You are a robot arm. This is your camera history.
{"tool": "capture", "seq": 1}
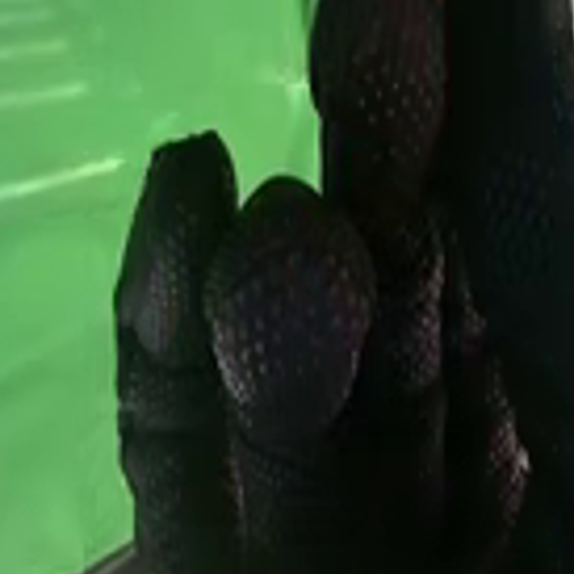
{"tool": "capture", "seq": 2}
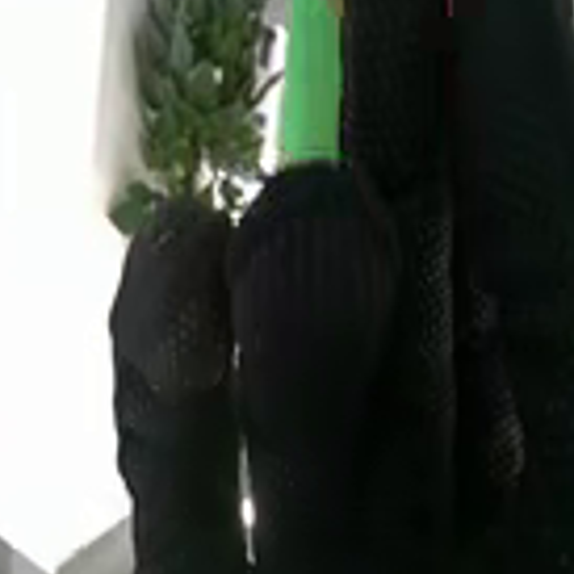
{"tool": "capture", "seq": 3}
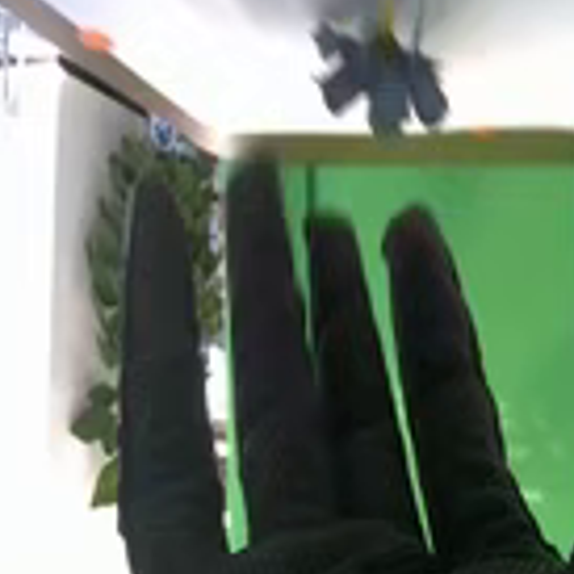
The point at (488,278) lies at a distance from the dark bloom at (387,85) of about 974 mm.
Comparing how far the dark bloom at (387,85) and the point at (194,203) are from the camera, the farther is the point at (194,203).
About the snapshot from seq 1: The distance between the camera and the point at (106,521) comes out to 1374 mm.
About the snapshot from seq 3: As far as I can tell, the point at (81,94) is 2826 mm from the camera.
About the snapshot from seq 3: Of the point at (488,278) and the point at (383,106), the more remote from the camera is the point at (488,278).
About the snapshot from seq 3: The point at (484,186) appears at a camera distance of 1018 mm.
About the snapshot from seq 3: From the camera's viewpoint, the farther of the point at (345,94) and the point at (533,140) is the point at (533,140).
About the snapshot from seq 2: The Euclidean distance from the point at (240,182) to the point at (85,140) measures 850 mm.
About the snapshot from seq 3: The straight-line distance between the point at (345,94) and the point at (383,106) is 12 mm.
